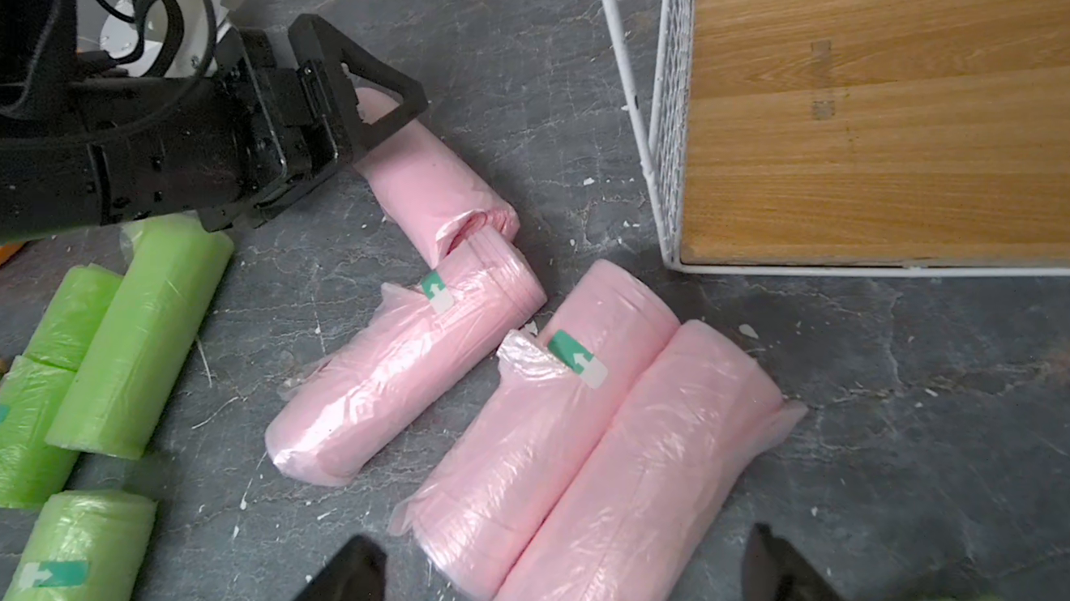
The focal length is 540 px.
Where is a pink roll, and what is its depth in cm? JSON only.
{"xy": [481, 505], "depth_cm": 21.0}
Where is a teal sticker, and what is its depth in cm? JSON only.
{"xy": [572, 354], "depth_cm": 22.8}
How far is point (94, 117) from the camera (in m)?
0.206
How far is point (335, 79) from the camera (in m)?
0.250
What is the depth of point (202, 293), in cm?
34.7
